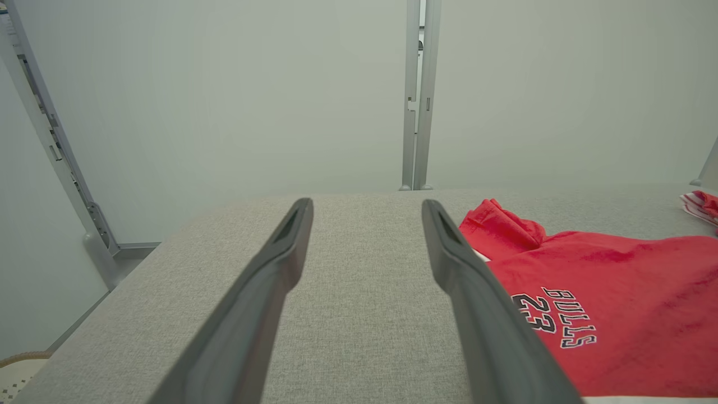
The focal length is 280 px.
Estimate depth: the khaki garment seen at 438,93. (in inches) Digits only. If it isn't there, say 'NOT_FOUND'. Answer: NOT_FOUND
